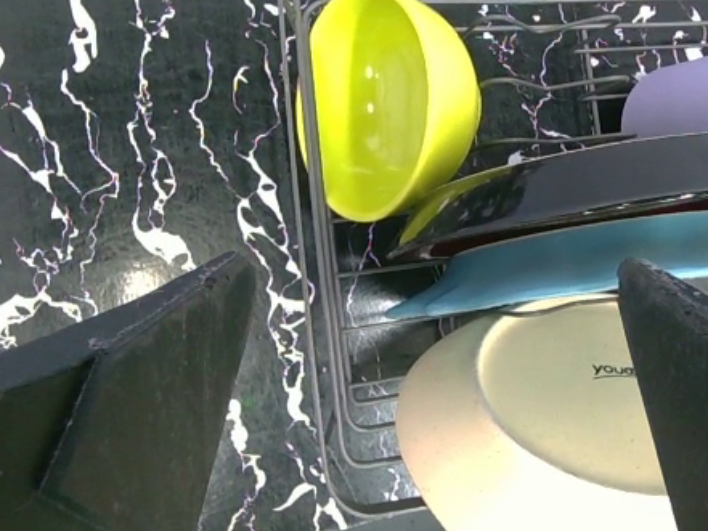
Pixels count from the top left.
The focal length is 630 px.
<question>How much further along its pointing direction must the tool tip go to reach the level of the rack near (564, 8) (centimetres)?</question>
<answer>28.0</answer>
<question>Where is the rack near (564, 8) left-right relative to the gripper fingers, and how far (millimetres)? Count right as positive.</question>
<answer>+78</answer>
